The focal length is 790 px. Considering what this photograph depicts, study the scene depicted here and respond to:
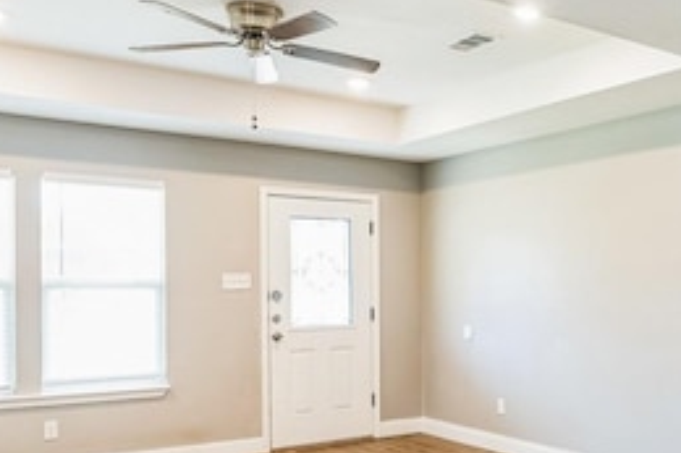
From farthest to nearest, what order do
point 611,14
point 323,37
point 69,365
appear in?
1. point 69,365
2. point 323,37
3. point 611,14

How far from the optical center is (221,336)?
6635mm

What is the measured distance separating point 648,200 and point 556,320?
4.10ft

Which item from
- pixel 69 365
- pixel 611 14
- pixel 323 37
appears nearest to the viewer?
pixel 611 14

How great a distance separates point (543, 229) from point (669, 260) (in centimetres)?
129

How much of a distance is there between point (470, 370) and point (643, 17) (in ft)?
13.3

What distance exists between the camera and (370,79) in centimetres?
583

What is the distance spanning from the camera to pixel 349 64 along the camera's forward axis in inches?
180

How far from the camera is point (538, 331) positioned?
5.99 meters

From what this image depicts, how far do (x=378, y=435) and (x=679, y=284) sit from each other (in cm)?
339

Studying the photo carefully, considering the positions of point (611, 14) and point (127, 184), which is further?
point (127, 184)

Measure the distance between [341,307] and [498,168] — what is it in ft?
6.18

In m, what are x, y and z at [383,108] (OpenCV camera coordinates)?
(0.40, -0.95, 6.68)

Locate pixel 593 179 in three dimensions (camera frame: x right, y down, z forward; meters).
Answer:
(1.83, -0.35, 5.54)

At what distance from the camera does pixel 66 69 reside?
5.66 meters

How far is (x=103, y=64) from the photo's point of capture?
5.75 meters

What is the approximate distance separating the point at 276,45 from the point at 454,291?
3.31 metres

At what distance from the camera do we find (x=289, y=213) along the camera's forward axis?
699 cm

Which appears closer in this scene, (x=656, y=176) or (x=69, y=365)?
(x=656, y=176)

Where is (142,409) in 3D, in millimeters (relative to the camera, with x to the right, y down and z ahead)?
(-1422, 1402, 6336)

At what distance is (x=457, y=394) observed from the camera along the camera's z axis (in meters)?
6.95

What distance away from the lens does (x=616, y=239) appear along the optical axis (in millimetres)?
5284

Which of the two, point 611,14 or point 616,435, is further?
point 616,435
